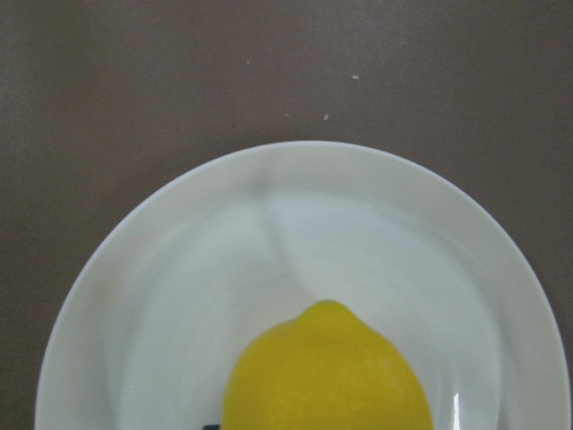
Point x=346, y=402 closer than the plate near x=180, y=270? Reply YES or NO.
YES

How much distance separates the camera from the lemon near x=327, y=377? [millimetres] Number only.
138

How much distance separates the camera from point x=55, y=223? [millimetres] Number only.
163

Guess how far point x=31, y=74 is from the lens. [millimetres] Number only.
169

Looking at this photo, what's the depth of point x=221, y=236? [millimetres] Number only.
162

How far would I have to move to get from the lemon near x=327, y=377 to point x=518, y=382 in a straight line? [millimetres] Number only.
82

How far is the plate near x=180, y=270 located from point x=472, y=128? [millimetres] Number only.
141

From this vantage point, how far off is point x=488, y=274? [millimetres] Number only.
167

